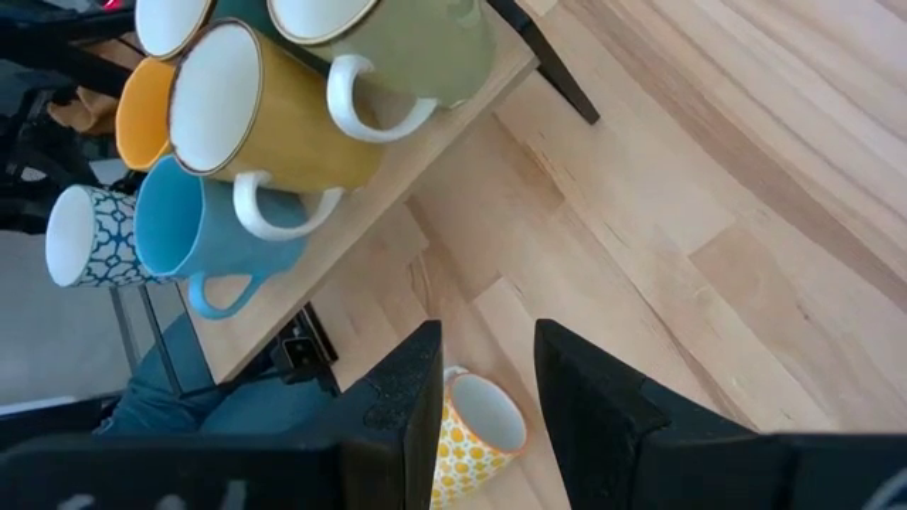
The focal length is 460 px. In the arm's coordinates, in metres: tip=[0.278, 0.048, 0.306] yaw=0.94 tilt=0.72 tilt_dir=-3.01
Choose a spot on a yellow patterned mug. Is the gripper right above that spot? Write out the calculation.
Yellow patterned mug: pixel (475, 425)
Going straight down, the gripper lands at: (662, 324)
Offset right in the image ≈ -0.148 m
Offset up in the image ≈ -0.089 m
Image right, in the arm's axes = (cos(yaw), sin(yaw)) = (cos(0.94), sin(0.94)) = (0.590, 0.808)
Image up, in the arm's axes = (-sin(yaw), cos(yaw)) = (-0.808, 0.590)
Move = offset right × image right + offset up × image up = -0.148 × (0.590, 0.808) + (-0.089) × (-0.808, 0.590) = (-0.015, -0.172) m
Target = tip + move = (0.278, 0.048) + (-0.015, -0.172) = (0.263, -0.124) m
Length of the move = √((-0.015)² + (-0.172)²) = 0.173 m
Lined up (within 0.02 m)? 0.173 ≥ 0.02, so no
